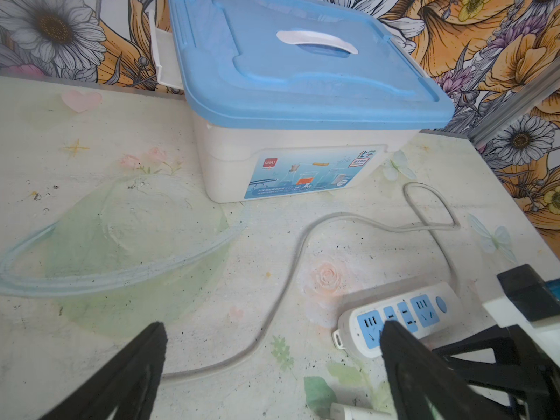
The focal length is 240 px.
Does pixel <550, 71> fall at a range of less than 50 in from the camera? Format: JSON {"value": true}
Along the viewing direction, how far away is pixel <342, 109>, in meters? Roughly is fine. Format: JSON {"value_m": 0.22}
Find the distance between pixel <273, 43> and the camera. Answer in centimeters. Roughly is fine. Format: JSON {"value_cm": 25}
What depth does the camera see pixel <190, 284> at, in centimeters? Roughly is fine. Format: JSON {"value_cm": 28}
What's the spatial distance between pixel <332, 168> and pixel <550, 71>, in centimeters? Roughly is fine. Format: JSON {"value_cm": 70}
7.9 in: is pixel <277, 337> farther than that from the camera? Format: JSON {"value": true}
